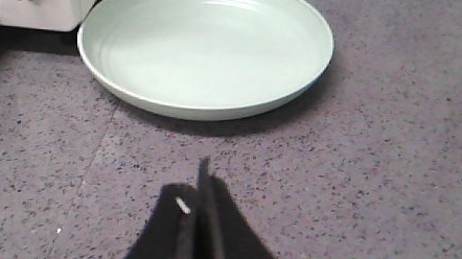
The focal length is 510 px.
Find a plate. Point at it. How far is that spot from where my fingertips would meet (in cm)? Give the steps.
Where the fingertips would meet: pixel (198, 221), depth: about 11.7 cm
Plate: pixel (193, 46), depth: about 42.8 cm
Ahead = object depth - fingertip depth = 42.8 - 11.7 = 31.1 cm
Right of the fingertips: about 0.5 cm
Down from the fingertips: about -6.1 cm
Distance = sqrt(ahead^2 + right^2 + down^2) = sqrt(31.1^2 + 0.5^2 + (-6.1)^2) = 31.7 cm
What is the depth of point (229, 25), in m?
0.46
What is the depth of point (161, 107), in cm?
33.0
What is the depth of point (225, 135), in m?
0.34
